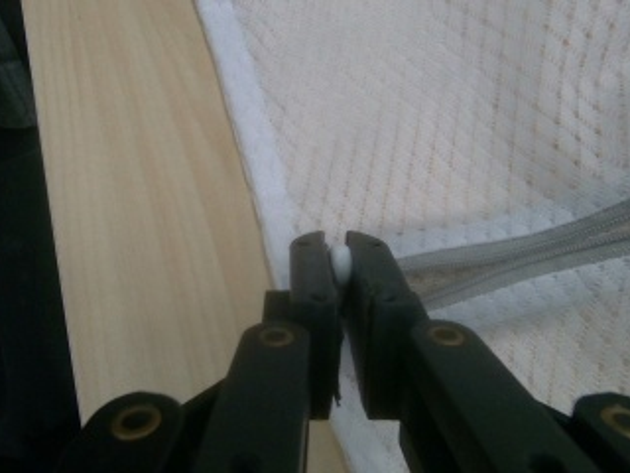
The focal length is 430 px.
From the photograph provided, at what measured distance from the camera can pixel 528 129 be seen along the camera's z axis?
0.140m

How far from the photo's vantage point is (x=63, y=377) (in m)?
0.196

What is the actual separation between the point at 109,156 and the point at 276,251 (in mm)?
66

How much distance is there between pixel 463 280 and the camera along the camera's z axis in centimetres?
11.4

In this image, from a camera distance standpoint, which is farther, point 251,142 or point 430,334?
point 251,142

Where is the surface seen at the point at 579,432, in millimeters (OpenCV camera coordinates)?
(35, 26, 57)

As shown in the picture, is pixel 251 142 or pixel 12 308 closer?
pixel 251 142

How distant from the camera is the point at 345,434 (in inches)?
4.01

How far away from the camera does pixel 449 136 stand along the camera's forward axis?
144mm

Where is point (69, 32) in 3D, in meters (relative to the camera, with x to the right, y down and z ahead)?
(-0.089, -0.074, 0.150)

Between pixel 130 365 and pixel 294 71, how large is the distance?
0.111 m

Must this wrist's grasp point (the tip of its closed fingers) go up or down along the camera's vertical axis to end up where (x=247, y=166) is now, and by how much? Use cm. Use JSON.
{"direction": "up", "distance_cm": 3.2}

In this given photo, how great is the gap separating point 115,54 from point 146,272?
0.262 ft

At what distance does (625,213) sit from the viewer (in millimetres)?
130

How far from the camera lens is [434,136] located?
14.4 cm

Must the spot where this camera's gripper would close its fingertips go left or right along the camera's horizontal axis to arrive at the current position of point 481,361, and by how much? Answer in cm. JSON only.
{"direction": "right", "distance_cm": 2.1}

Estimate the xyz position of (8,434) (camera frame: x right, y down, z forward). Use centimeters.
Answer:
(-14.5, 9.4, 19.4)

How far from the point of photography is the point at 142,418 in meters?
0.057

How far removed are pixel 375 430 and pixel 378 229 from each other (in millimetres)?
56

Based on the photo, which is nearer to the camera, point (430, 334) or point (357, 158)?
point (430, 334)

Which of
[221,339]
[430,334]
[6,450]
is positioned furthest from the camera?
[6,450]

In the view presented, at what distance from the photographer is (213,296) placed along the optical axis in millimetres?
132

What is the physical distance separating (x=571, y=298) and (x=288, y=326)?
80mm

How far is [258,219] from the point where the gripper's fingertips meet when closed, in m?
0.036

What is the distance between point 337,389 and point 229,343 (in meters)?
0.059

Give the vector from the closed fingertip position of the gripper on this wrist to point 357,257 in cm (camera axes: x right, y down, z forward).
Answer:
(0.6, -0.4, -2.0)

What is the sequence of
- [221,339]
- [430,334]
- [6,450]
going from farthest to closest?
[6,450] → [221,339] → [430,334]
